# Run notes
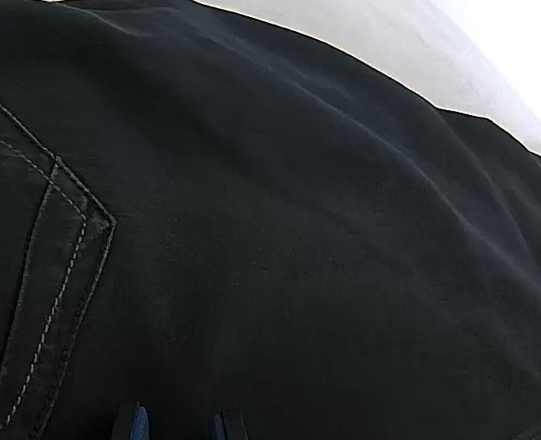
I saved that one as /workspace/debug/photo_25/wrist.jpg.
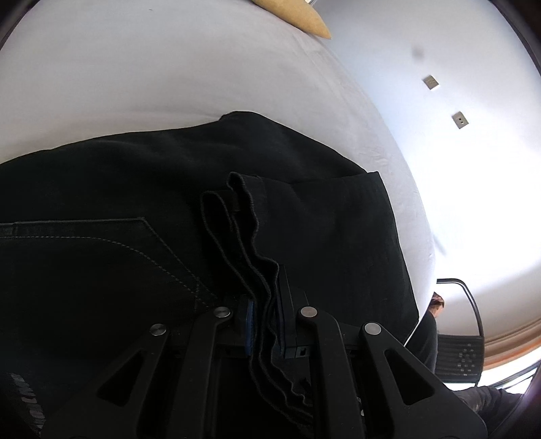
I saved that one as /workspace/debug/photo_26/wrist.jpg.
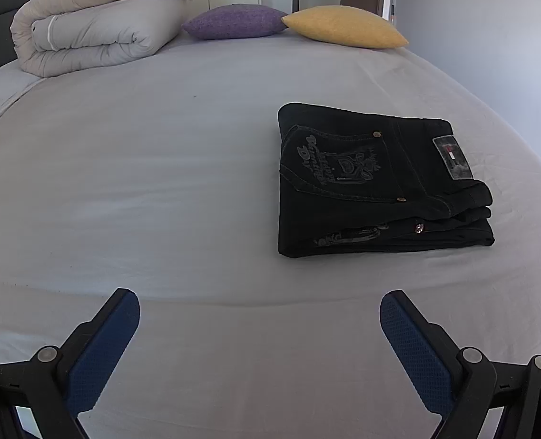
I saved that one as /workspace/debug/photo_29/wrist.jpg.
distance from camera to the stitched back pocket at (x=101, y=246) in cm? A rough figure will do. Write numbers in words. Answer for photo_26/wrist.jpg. Nine centimetres
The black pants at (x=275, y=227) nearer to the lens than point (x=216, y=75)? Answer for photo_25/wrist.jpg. Yes
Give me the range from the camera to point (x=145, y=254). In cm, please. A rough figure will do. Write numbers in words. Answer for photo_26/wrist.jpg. Eleven centimetres
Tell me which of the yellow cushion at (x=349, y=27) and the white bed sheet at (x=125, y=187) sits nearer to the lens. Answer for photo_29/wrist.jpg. The white bed sheet
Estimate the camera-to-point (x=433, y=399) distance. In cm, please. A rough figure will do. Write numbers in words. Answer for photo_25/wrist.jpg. Seventeen centimetres
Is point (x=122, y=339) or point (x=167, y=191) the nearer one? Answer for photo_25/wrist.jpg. Point (x=122, y=339)
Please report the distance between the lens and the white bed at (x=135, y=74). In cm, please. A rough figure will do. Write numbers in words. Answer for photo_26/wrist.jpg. Thirteen centimetres
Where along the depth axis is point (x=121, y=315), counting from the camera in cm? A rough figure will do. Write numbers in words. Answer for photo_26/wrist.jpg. Nine centimetres
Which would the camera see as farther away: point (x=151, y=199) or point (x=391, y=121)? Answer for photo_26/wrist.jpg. Point (x=391, y=121)
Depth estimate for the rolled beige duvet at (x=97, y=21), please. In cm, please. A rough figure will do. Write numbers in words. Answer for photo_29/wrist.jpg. Sixty-eight centimetres
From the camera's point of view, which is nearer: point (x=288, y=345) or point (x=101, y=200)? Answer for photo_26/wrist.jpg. Point (x=288, y=345)
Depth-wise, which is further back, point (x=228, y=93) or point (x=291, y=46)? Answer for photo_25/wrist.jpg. Point (x=291, y=46)
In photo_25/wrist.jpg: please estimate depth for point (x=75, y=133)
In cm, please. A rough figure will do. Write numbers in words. Sixteen centimetres
